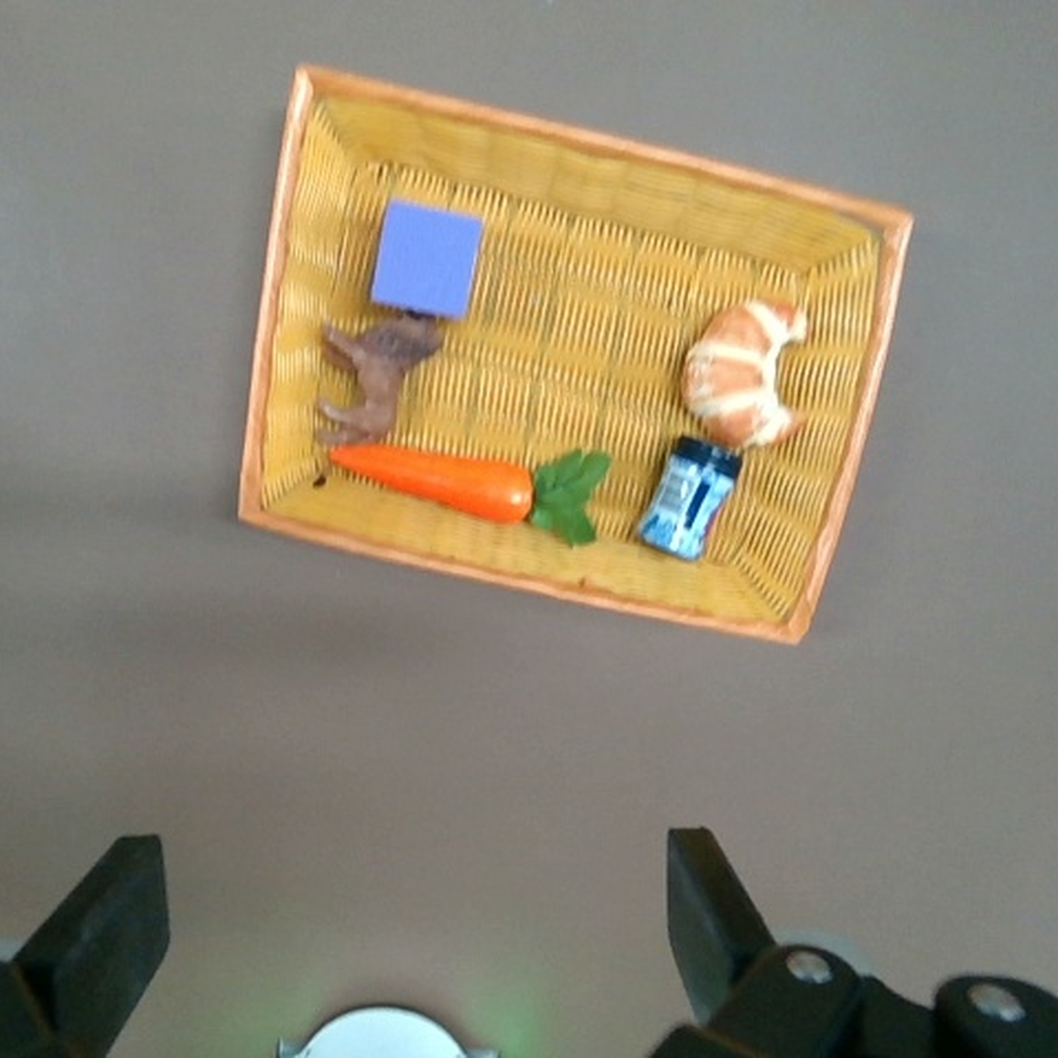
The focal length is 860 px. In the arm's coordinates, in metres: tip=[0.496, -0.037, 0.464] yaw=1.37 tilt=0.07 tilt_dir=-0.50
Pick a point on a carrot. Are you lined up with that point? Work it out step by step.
Carrot: at (494, 490)
Where the gripper would land: (467, 505)
Gap right in the image ~ 0.018 m
Gap up in the image ~ 0.010 m
Image right, in the arm's axes = (cos(yaw), sin(yaw)) = (cos(1.37), sin(1.37)) = (0.199, 0.980)
Image up, in the arm's axes = (-sin(yaw), cos(yaw)) = (-0.980, 0.199)
Move = gap right * image right + gap up * image up = 0.018 * (0.199, 0.980) + 0.010 * (-0.980, 0.199) = (-0.006, 0.020) m
Goal = tip + move = (0.496, -0.037) + (-0.006, 0.020) = (0.490, -0.017) m
Distance to move = sqrt((-0.006)**2 + 0.020**2) = 0.021 m
Lined up (within 0.02 m)? 0.021 >= 0.02, so no
